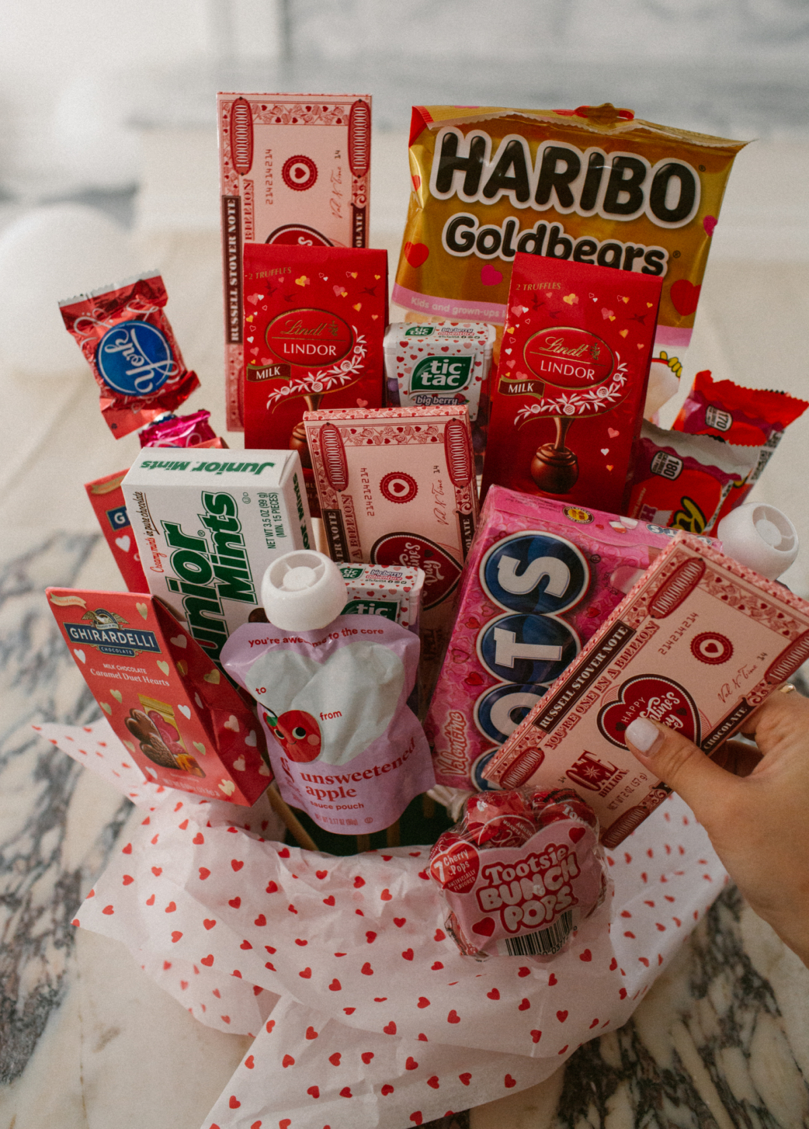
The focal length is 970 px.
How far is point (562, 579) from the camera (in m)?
0.39
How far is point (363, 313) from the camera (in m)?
0.43
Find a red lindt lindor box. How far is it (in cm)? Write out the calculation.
Pixel: (310, 340)
Edge pixels: (312, 511), (327, 247)
Size in pixels = sqrt((327 - 312)^2 + (511 - 247)^2) = 264 px
Actual size ≈ 12.0 cm
Distance from the camera = focal length * actual size / size in pixels = 970 * 12.0 / 264 = 44.1 cm
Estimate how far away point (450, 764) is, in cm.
45.9
